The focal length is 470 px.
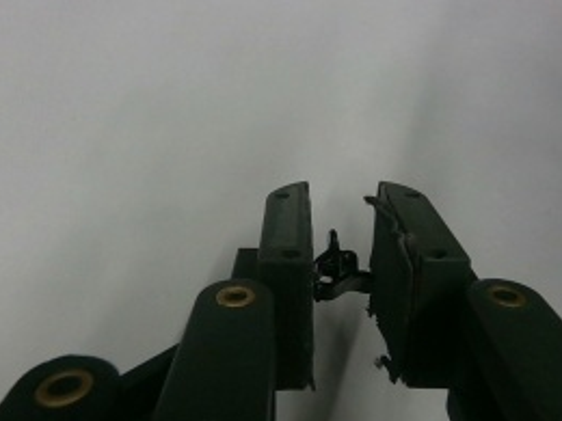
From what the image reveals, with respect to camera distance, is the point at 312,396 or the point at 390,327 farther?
the point at 312,396

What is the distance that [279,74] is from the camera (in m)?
0.169

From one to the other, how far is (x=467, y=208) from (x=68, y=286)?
11.8 cm

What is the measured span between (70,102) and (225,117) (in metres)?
0.055

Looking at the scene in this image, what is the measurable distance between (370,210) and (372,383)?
0.163 ft

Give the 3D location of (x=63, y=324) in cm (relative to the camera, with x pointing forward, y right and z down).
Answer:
(12.6, -5.8, 3.0)

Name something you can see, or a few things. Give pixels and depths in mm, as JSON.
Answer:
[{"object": "small black metal clip", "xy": [338, 270], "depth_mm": 90}]

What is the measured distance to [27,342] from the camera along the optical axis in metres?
0.124

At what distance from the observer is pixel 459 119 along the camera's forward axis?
157 millimetres

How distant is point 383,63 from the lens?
0.170 m

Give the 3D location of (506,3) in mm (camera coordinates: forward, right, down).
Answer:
(185, 92, -84)

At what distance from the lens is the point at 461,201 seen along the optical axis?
0.466ft

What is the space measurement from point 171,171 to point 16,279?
0.053m

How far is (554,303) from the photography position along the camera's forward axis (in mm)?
126

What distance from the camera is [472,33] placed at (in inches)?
6.96

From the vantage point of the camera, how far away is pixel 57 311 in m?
0.128

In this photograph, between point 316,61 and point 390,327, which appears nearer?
point 390,327

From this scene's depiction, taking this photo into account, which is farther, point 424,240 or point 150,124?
point 150,124
